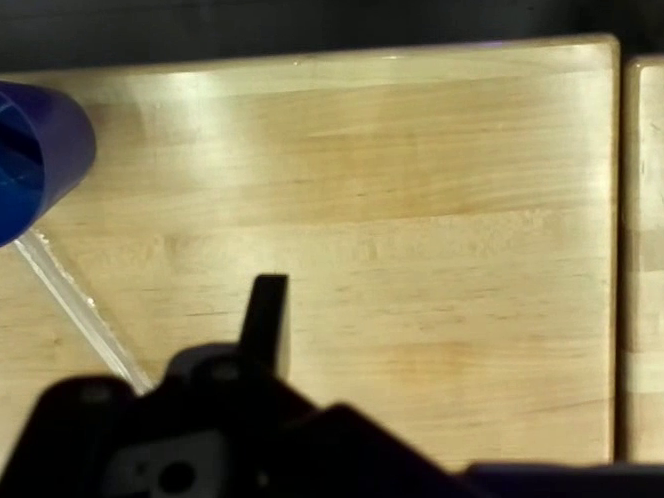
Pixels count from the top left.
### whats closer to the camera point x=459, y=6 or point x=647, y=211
point x=647, y=211

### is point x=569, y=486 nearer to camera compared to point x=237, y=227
Yes

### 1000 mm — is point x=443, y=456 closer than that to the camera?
Yes

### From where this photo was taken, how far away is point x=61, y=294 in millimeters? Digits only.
452

